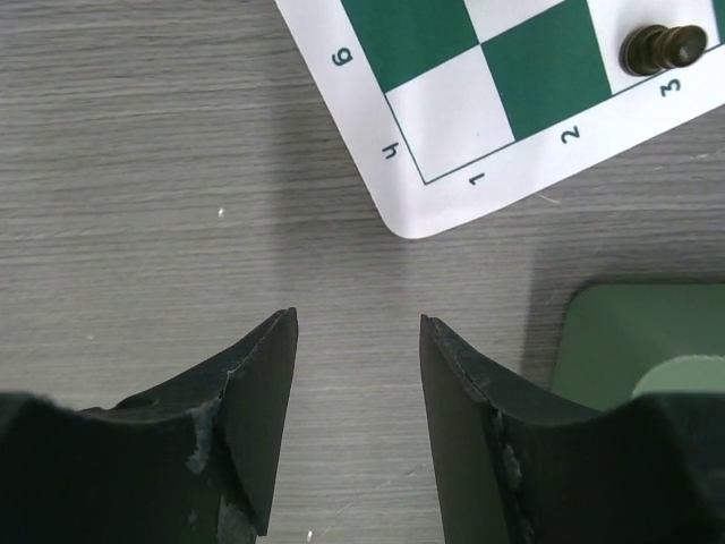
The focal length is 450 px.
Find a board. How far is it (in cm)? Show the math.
Pixel: (467, 104)
Edge pixels: (334, 119), (692, 119)
Size in pixels = 692 - 334 = 358 px
Real size ≈ 13.3 cm
Distance from the camera = focal length · real size / size in pixels = 450 · 13.3 / 358 = 16.7 cm
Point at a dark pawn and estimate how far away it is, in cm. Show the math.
Pixel: (655, 48)
Edge pixels: (664, 26), (664, 69)
Size in pixels = 69 - 26 = 43 px
Real size ≈ 1.4 cm
Distance from the camera = focal length · real size / size in pixels = 450 · 1.4 / 43 = 14.7 cm
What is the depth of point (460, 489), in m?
0.088
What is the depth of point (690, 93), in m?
0.160
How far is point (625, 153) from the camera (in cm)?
16.9
